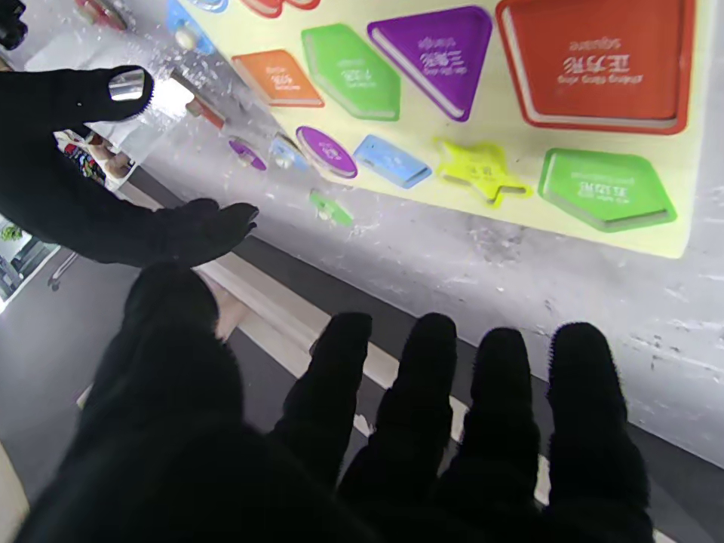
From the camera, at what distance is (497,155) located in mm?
181

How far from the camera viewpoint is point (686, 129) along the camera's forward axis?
4.95 inches

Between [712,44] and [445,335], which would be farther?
[445,335]

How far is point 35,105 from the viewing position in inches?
6.60

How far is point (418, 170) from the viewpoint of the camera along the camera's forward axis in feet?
0.743

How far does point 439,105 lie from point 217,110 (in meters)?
0.227

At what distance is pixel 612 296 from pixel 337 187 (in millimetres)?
201

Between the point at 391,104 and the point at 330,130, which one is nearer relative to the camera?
the point at 391,104

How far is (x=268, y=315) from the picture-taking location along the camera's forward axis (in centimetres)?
68.2

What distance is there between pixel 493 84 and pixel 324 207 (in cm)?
24.7

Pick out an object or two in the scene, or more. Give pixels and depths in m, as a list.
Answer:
- red square (597, 63): 0.122 m
- board (518, 144): 0.168 m
- purple triangle (440, 53): 0.150 m

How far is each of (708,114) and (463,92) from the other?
76 mm

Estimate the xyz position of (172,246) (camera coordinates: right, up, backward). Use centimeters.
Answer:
(-10.7, 1.4, -22.6)

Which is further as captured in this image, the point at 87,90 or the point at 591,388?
the point at 87,90

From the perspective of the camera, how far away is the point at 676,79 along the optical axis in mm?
115

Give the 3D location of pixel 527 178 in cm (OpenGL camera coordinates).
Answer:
(7.2, 4.1, -18.3)

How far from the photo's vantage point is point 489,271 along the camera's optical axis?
303mm

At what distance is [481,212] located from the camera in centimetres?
22.7
